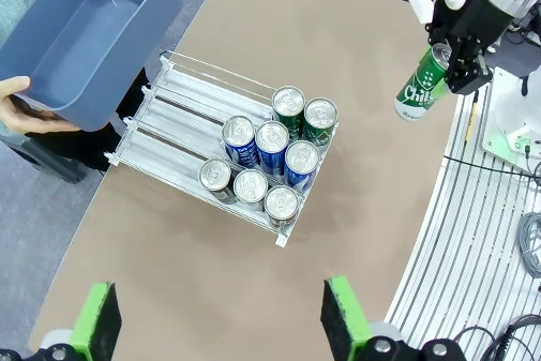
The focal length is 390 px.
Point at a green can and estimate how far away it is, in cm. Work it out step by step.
Location: (287, 99)
Endpoints: (273, 113), (302, 113)
Apparent span = 302 - 273 = 29 px
Physical span: about 4.4 cm
Distance = focal length * physical span / apparent span = 390 * 4.4 / 29 = 59.2 cm
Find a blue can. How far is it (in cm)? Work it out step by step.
Location: (237, 131)
Endpoints: (225, 144), (254, 140)
Apparent span = sqrt((254 - 225)^2 + (144 - 140)^2) = 29 px
Physical span: about 4.3 cm
Distance = focal length * physical span / apparent span = 390 * 4.3 / 29 = 57.8 cm
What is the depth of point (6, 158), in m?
1.827
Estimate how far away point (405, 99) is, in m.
0.523
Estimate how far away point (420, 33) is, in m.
0.733
